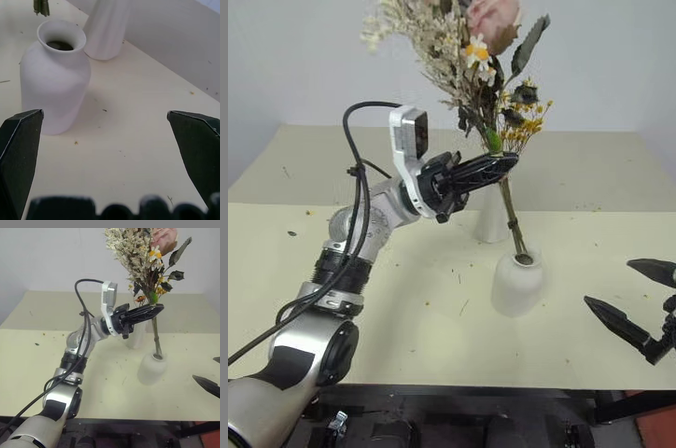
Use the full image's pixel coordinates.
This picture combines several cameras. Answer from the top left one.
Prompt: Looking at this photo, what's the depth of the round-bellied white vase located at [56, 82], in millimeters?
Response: About 208mm.

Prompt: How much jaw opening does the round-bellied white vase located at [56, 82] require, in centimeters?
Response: Something like 7.4cm.

